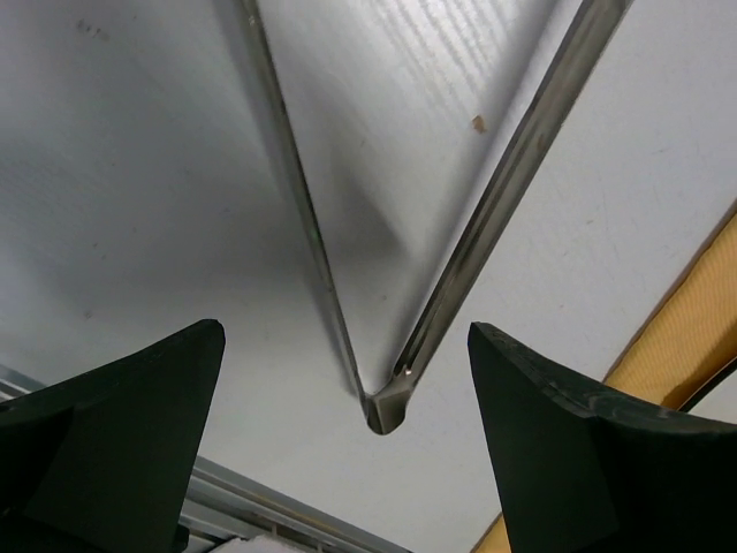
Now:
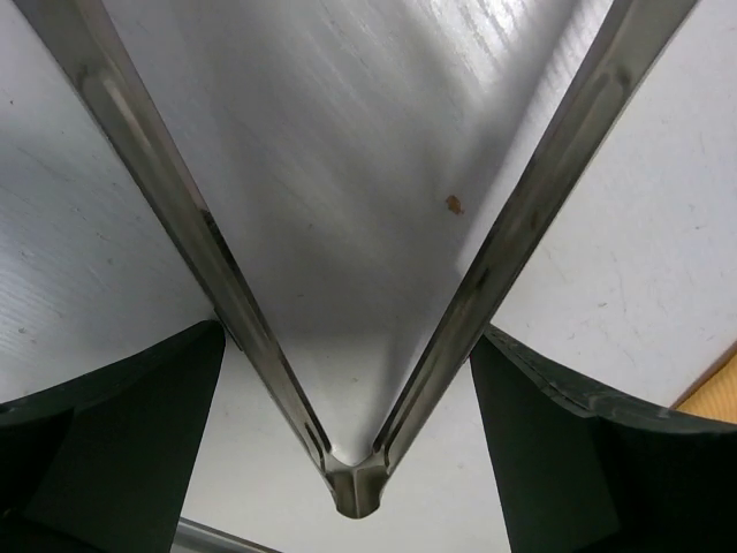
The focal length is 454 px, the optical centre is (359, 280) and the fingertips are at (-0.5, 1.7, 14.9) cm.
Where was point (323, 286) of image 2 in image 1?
[369, 202]
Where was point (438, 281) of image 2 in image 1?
[461, 197]
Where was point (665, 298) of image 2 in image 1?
[637, 216]
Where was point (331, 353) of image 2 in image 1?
[368, 269]
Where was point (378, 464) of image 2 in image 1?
[399, 391]
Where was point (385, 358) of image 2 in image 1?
[412, 274]
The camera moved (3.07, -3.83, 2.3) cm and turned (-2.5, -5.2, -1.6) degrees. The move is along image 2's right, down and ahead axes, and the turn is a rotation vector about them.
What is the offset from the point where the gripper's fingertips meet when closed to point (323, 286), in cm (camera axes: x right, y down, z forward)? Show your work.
In image 1: (369, 202)
Lens distortion: small
Corrected for the turn = (369, 202) rotated by (2.5, 5.2, 1.6) degrees = (413, 182)
Parallax in y = 182 - 286 = -104 px
Pixels from centre = 182 - 280 = -98 px
Depth = (focal length * move down - pixels from centre * move ahead) / parallax = (454 * (-3.83) - (-98) * 2.3) / (-104) = (-1738.82 - (-225.4)) / (-104) = -1513.42 / (-104) = 14.6 cm
Right of the camera = (x - centre x) * depth / focal length = (323 - 359) * 14.6 / 454 = -1.2 cm
Down from the camera = (y - centre y) * depth / focal length = (286 - 280) * 14.6 / 454 = 0.2 cm
From the fingertips = (right, down, depth) - fingertips = (-1.2, 0.2, 14.6) - (-0.5, 1.7, 14.9) = (-0.7, -1.5, -0.3) cm
If I closed now, would that point be between the fingertips? maybe
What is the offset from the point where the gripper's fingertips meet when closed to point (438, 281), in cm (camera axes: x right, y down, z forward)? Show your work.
In image 1: (461, 197)
Lens distortion: small
Corrected for the turn = (461, 197) rotated by (2.5, 5.2, 1.6) degrees = (509, 178)
Parallax in y = 178 - 281 = -103 px
Pixels from centre = 178 - 280 = -102 px
Depth = (focal length * move down - pixels from centre * move ahead) / parallax = (454 * (-3.83) - (-102) * 2.3) / (-103) = (-1738.82 - (-234.6)) / (-103) = -1504.22 / (-103) = 14.6 cm
Right of the camera = (x - centre x) * depth / focal length = (438 - 359) * 14.6 / 454 = 2.5 cm
Down from the camera = (y - centre y) * depth / focal length = (281 - 280) * 14.6 / 454 = 0.0 cm
From the fingertips = (right, down, depth) - fingertips = (2.5, 0.0, 14.6) - (-0.5, 1.7, 14.9) = (3.0, -1.7, -0.3) cm
If I closed now, would that point be between the fingertips? maybe
